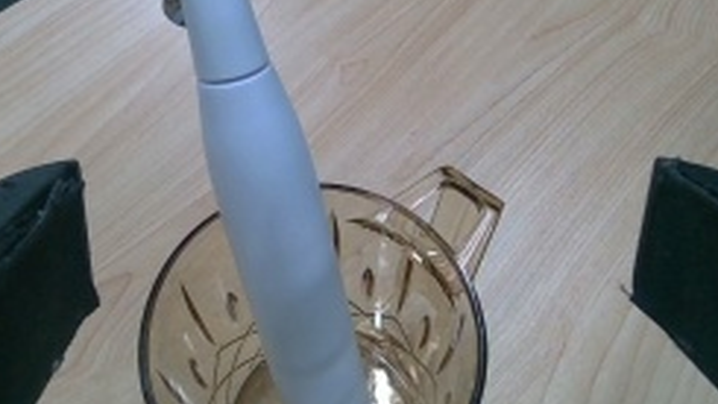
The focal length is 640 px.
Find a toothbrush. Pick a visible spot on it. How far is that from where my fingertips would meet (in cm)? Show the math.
Where the fingertips would meet: at (347, 194), depth ≈ 11.4 cm
Toothbrush: at (265, 165), depth ≈ 13.3 cm
Ahead = object depth − fingertip depth = 13.3 − 11.4 = 1.9 cm
Right of the fingertips ≈ -1.6 cm
Down from the fingertips ≈ -0.5 cm
Straight-line distance = √(ahead² + right² + down²) = √(1.9² + (-1.6)² + (-0.5)²) = 2.5 cm
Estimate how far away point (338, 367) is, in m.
0.161
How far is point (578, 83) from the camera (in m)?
0.308
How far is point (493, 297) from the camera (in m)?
0.248
